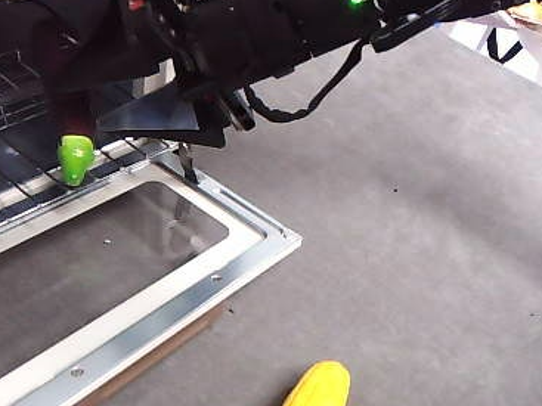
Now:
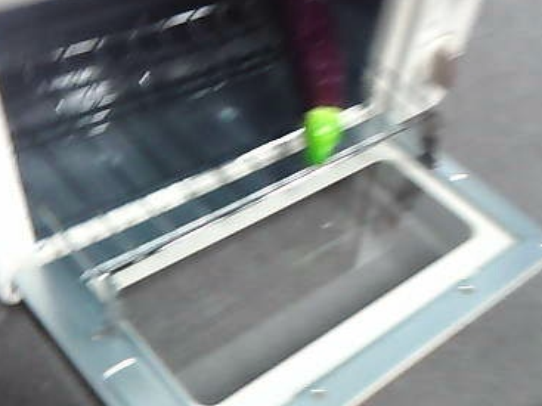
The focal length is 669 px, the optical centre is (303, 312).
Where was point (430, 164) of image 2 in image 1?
[195, 181]
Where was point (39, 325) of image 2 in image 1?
out of view
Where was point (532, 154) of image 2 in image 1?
[295, 171]
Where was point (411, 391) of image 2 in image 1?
[179, 369]
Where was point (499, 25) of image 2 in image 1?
hidden
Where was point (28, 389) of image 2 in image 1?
out of view
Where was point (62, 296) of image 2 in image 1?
out of view
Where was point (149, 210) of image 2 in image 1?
out of view
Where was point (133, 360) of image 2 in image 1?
out of view
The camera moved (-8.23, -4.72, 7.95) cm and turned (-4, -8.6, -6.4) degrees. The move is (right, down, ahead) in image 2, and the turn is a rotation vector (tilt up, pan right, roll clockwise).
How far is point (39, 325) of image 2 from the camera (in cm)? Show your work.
In image 1: out of view, so can't triangulate
Depth ≈ 39.2 cm
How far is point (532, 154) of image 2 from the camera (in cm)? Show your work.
In image 1: (295, 171)
Lens distortion: small
Corrected for the turn = (295, 171) rotated by (4, 8.6, 6.4) degrees = (416, 125)
Disparity in x = 416 - 532 = -116 px
Pixels from centre = 416 - 303 = 113 px
Depth = (focal length * move right - pixels from centre * move ahead) / disparity = (669 * (-8.23) - 113 * 7.95) / (-116) = (-5505.87 - 898.35) / (-116) = -6404.22 / (-116) = 55.2 cm
